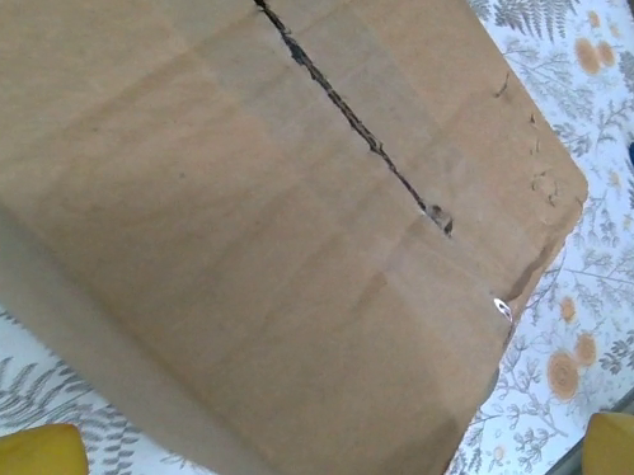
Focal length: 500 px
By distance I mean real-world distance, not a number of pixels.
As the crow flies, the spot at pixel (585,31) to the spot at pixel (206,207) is 0.57 metres.
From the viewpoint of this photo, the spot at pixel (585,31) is 0.52 metres away.
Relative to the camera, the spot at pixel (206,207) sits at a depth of 0.09 metres.
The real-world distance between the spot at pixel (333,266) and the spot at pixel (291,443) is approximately 0.04 metres.
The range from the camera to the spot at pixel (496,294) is 0.12 metres.
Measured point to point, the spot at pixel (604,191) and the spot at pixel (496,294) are 0.43 metres apart.
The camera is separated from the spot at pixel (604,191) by 0.48 metres.
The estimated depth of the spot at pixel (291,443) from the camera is 0.09 metres.
